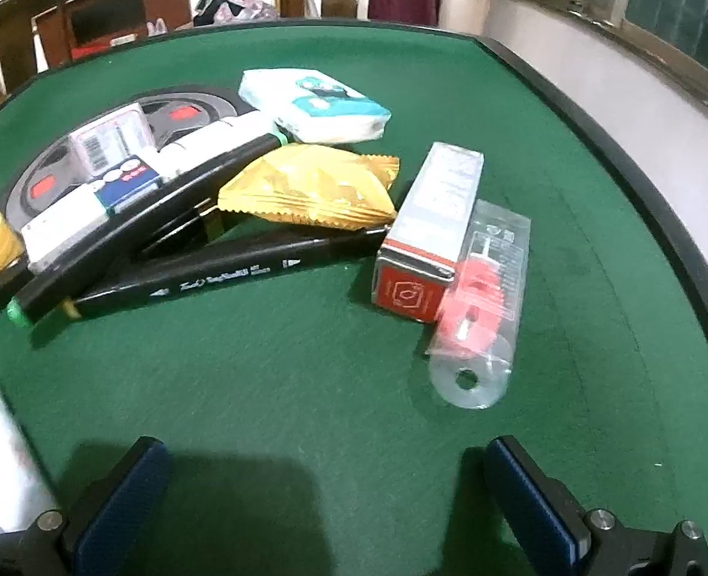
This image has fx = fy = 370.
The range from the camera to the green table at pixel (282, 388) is 11.1 cm.
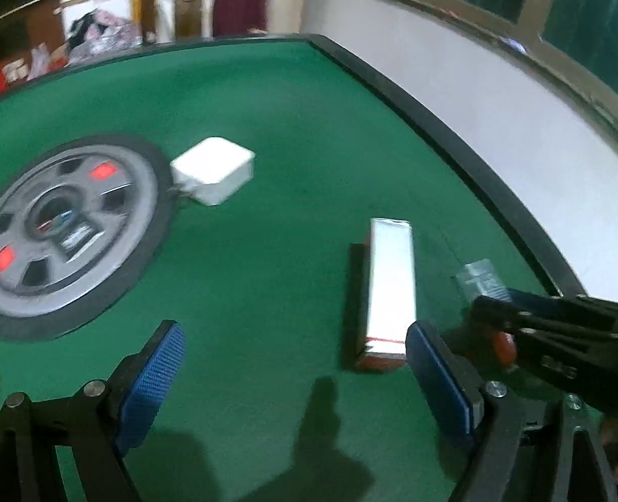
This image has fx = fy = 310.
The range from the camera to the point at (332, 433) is 14.8 cm.
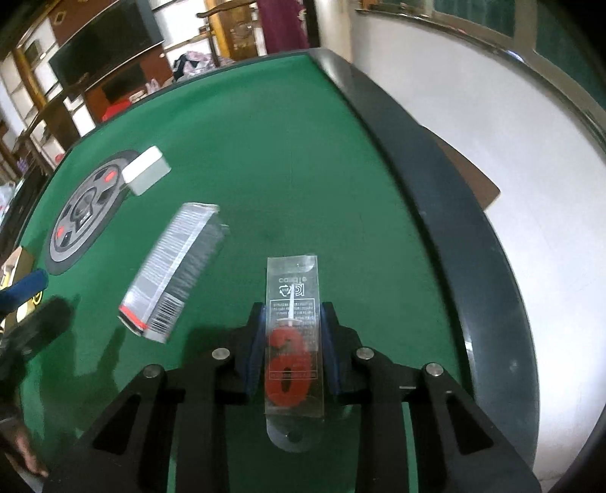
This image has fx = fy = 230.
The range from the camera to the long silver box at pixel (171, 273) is 12.1 cm.
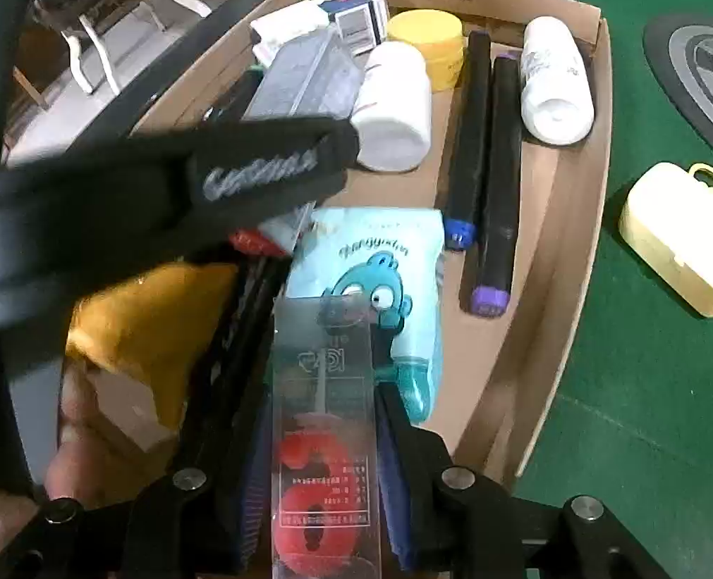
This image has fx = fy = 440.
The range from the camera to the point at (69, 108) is 167.3 cm.
